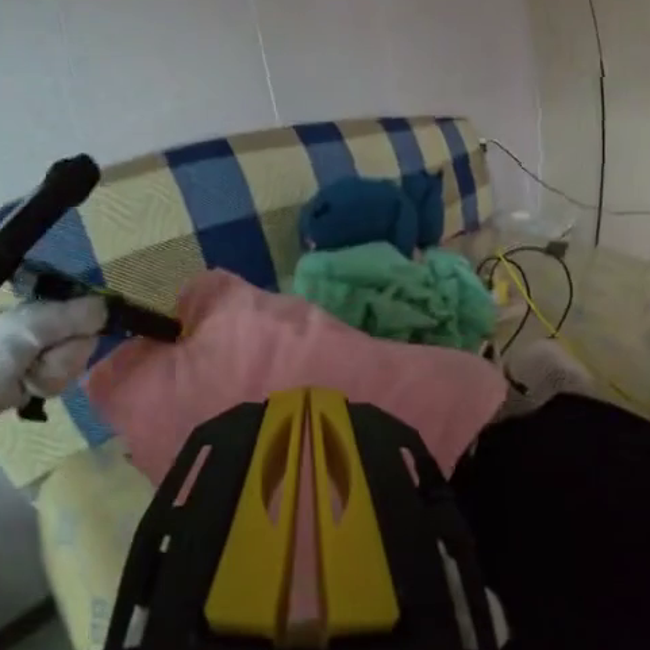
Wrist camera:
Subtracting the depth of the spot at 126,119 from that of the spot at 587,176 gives eight hundred fifty-eight millimetres.
